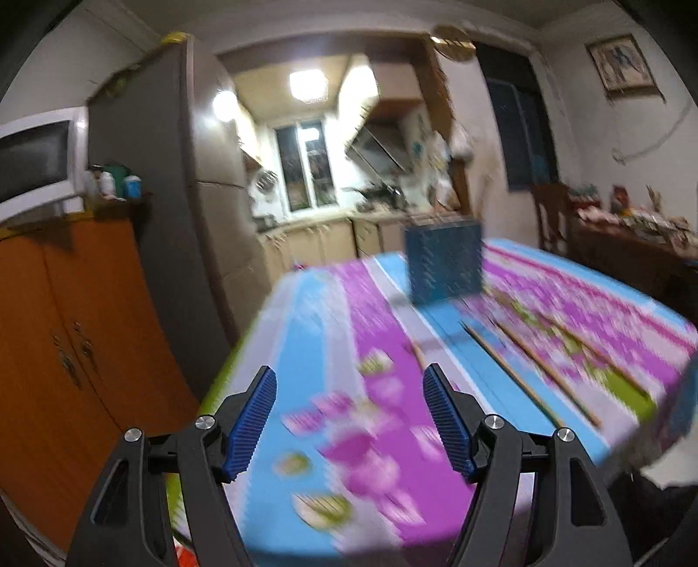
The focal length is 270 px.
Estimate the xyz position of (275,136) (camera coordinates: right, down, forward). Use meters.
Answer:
(-0.994, -2.215, 3.123)

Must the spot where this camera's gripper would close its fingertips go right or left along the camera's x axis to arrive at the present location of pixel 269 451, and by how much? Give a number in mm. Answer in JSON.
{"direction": "left", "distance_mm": 74}

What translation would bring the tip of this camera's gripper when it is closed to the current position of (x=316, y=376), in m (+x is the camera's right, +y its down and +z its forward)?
(-0.038, 0.063, 0.190)

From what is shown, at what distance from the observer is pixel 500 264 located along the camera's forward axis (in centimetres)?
58.9

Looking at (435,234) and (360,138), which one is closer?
(435,234)

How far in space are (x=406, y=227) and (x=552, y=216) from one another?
1.99 metres

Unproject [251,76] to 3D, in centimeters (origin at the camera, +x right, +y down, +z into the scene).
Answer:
(-87.6, -199.6, 168.6)

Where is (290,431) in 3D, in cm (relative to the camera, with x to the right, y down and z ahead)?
(-5.7, 13.3, 23.8)

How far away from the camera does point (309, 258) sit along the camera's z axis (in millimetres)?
3217

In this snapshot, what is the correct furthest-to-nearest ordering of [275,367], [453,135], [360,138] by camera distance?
[360,138]
[453,135]
[275,367]

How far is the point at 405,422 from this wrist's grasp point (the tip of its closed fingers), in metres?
0.14

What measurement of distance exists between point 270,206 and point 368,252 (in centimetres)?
175.5

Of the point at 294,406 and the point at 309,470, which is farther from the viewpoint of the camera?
the point at 294,406

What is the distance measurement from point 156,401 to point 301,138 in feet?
11.79

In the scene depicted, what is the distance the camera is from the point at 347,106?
234.4cm

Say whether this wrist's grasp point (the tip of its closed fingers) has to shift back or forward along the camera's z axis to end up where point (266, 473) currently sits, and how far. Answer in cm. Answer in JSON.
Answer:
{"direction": "forward", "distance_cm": 6.0}

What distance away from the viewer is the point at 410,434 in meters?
0.21

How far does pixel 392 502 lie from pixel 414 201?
2.59 metres

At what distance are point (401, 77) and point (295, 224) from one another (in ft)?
6.97

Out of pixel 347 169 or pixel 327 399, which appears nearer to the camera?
pixel 327 399

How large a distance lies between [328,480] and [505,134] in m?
2.21

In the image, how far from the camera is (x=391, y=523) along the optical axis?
13.5 centimetres

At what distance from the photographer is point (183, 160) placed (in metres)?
0.69

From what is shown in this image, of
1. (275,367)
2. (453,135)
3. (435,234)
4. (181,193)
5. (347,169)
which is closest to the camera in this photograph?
(275,367)

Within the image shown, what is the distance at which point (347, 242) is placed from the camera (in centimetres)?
318.6

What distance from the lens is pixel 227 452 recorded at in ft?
0.20
